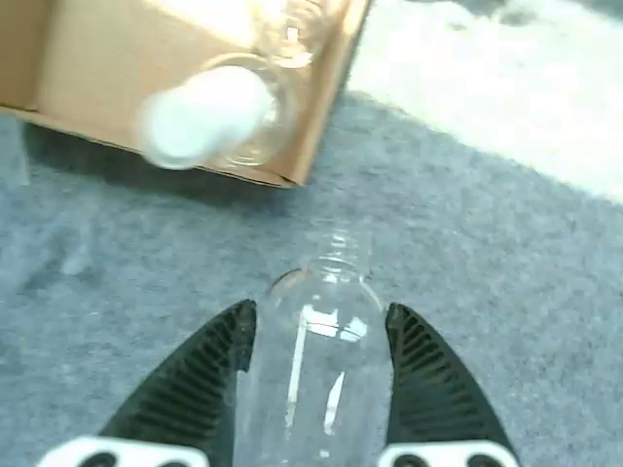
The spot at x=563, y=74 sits 24.7 cm from the camera.
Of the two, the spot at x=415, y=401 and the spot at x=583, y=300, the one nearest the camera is the spot at x=415, y=401.
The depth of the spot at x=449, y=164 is 24.9 cm.
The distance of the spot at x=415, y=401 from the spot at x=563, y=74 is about 23.1 cm.
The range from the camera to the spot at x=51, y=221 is 23.8 cm.
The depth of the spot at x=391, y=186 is 24.9 cm.
